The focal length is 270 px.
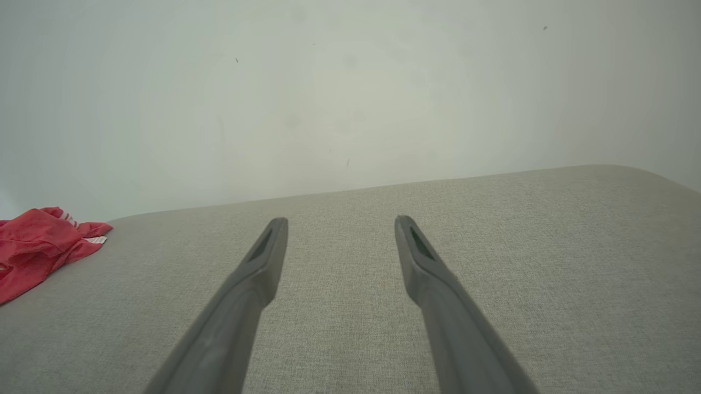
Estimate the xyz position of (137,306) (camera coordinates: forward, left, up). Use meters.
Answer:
(0.271, 0.227, -0.093)

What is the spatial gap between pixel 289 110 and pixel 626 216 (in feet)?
1.861

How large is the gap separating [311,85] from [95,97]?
548mm

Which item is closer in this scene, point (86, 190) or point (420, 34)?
point (420, 34)

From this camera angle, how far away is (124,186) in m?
0.720

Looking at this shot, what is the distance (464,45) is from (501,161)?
0.784 feet

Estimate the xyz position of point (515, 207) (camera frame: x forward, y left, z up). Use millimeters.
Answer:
(317, -193, 12)

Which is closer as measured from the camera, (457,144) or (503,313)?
(503,313)

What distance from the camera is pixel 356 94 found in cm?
53.9

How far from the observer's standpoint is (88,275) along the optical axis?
0.345 metres

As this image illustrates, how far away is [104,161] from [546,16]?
1050 mm

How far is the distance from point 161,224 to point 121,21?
455 millimetres

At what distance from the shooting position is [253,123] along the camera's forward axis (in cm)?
59.3

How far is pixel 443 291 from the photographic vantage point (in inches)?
2.91

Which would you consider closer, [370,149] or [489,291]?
[489,291]

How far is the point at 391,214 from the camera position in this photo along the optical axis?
34.5 cm

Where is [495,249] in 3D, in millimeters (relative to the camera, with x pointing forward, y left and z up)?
(256, -136, -31)

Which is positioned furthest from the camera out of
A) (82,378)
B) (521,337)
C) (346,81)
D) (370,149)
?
(370,149)

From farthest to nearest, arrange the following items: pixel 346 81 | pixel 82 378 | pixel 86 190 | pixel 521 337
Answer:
1. pixel 86 190
2. pixel 346 81
3. pixel 82 378
4. pixel 521 337

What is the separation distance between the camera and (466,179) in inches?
16.59

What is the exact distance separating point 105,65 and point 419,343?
0.846 meters

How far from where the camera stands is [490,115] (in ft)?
1.717

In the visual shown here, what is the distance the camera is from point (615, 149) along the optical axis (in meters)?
0.517
